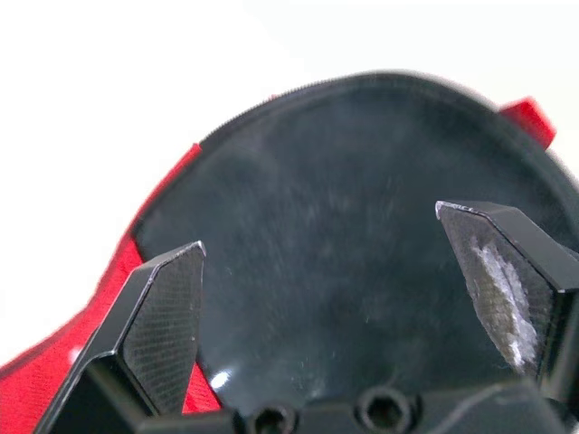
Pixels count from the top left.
Can you tell how far pixel [375, 234] is from the camera (inches)? No need to be exact. Leave out the unit.

6

What's nearer the camera in this picture, pixel [545, 372] or pixel [281, 246]?

pixel [545, 372]

How far is pixel [477, 282] from where the picture was taken (inches)? No need to be exact. Leave out the unit.

3

